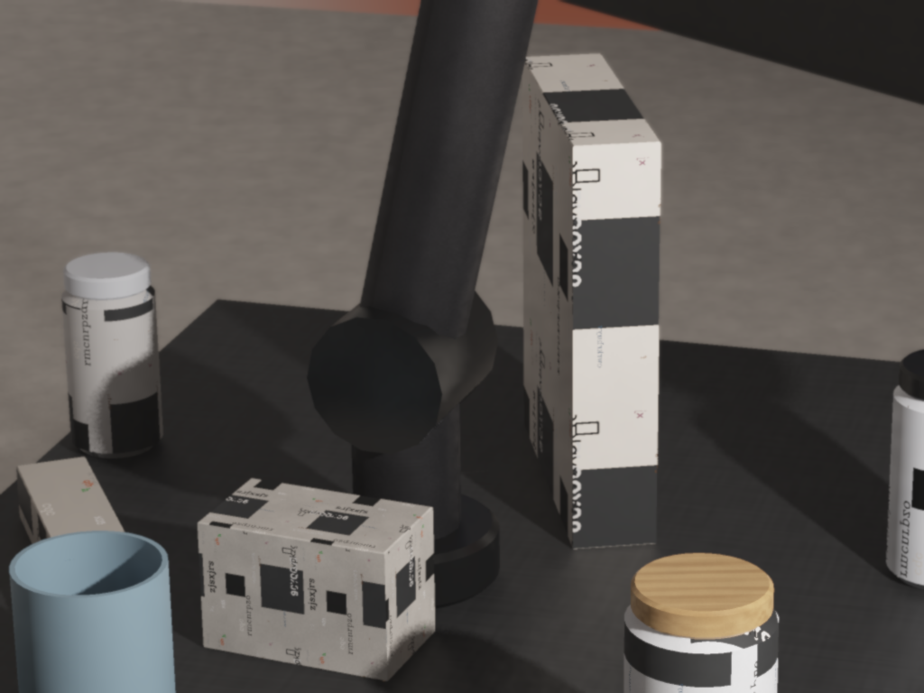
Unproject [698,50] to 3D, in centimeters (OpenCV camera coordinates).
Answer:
(49.1, -61.2, 586.4)

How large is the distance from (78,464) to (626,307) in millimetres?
367

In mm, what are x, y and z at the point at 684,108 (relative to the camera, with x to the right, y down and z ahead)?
(429, -459, 5462)

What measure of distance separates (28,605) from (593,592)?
36.5 cm

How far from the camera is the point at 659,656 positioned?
1.365 m

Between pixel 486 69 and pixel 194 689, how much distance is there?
0.381m

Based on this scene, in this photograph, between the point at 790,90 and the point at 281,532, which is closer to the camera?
the point at 281,532

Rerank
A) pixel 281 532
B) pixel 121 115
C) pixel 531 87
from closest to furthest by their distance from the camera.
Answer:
pixel 281 532 → pixel 531 87 → pixel 121 115

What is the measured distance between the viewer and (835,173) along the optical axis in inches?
199.11

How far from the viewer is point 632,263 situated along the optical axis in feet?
5.512

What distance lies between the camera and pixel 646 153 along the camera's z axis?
1.657 m

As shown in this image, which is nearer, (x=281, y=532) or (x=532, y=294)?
(x=281, y=532)

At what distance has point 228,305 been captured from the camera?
2.163 metres

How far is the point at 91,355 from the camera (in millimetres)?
1855

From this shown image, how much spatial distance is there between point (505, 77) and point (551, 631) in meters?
0.324

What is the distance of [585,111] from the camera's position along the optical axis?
1.718 meters

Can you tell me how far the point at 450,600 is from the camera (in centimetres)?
166.5
